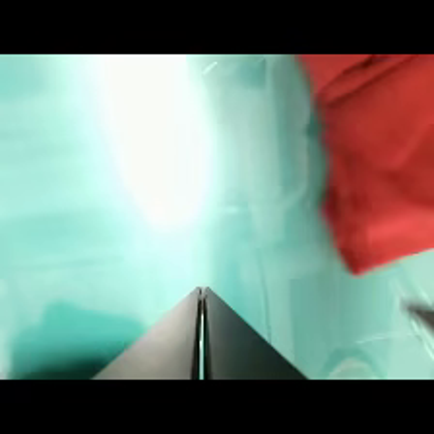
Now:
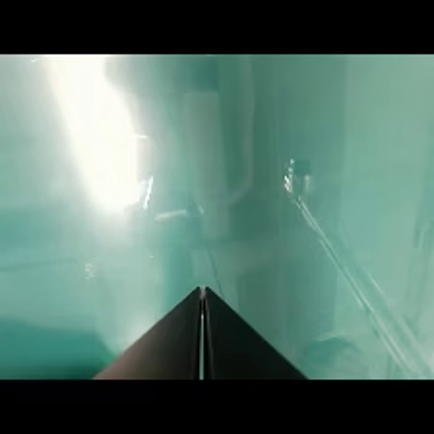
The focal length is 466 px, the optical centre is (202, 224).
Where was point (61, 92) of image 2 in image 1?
[108, 99]
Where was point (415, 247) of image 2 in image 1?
out of view
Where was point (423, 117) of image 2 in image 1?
out of view
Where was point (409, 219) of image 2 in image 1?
out of view
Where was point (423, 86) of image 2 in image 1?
out of view
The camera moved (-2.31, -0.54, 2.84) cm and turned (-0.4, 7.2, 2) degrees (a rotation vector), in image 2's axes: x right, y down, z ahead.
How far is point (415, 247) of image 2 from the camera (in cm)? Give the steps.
Match in image 1: out of view, so can't triangulate
Estimated depth: about 38.2 cm
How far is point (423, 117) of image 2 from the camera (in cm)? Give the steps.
Match in image 1: out of view, so can't triangulate
Estimated depth: about 33.1 cm
